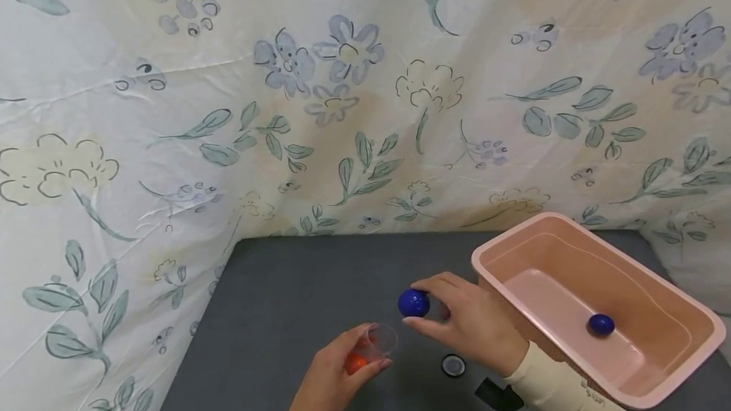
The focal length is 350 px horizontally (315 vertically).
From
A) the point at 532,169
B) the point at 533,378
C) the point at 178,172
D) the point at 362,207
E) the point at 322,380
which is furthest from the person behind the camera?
the point at 362,207

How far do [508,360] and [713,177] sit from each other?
0.59 metres

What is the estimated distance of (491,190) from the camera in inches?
28.24

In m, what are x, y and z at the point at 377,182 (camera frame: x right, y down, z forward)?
(0.026, -0.051, 0.718)

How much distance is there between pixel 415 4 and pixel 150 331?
72.2 centimetres

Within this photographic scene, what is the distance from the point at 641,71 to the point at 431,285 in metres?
0.48

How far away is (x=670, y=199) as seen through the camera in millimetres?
673

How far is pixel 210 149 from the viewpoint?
1.955ft

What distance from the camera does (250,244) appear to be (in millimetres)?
919

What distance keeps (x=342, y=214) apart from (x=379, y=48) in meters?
0.41

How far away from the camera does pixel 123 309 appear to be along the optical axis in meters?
0.57

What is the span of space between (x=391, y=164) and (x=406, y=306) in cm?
32.5

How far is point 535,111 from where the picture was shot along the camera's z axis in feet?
1.87

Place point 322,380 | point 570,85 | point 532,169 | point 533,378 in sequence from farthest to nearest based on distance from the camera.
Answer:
point 532,169, point 570,85, point 322,380, point 533,378

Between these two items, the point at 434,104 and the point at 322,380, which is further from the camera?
the point at 434,104

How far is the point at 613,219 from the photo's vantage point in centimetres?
76.6

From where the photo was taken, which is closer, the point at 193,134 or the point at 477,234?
the point at 193,134

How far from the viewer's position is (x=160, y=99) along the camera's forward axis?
52.6 centimetres

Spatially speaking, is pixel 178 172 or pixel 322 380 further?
pixel 178 172

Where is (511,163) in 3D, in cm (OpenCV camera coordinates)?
(28.5, -9.1, 66.1)

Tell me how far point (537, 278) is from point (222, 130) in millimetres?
689

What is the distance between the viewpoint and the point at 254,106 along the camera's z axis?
1.988ft

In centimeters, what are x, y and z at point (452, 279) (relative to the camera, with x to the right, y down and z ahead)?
(10.8, 10.2, 42.6)
